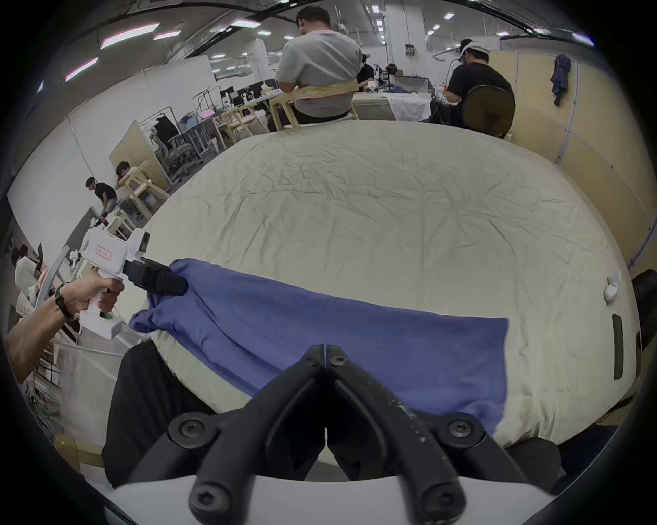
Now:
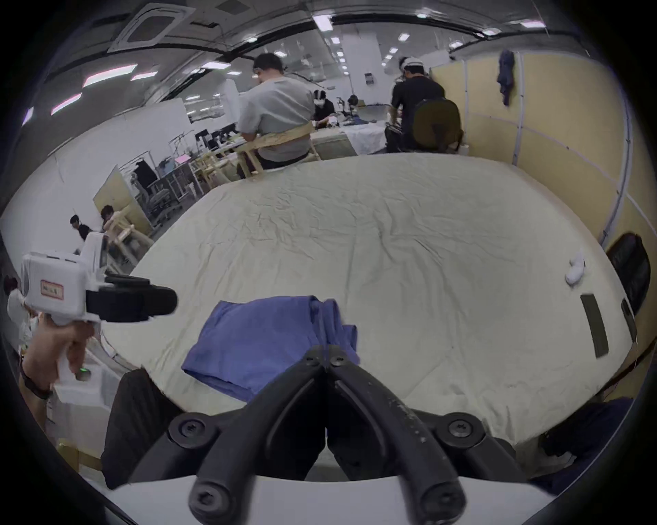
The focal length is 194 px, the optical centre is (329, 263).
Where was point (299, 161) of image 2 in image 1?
[339, 119]
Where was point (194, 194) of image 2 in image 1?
[216, 150]
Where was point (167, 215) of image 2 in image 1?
[187, 170]
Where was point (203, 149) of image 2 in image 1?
[228, 105]
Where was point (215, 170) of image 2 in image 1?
[241, 125]
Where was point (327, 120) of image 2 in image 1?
[366, 84]
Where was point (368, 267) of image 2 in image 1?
[442, 239]
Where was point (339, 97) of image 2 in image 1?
[376, 64]
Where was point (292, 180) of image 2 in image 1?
[336, 135]
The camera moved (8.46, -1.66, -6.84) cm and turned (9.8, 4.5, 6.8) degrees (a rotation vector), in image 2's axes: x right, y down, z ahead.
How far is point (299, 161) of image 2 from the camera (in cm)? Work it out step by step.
In image 1: (339, 119)
Lens distortion: too large to triangulate
Depth ≈ 127.0 cm
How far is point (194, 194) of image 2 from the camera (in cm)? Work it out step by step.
In image 1: (216, 150)
Lens distortion: too large to triangulate
Depth ≈ 307.3 cm
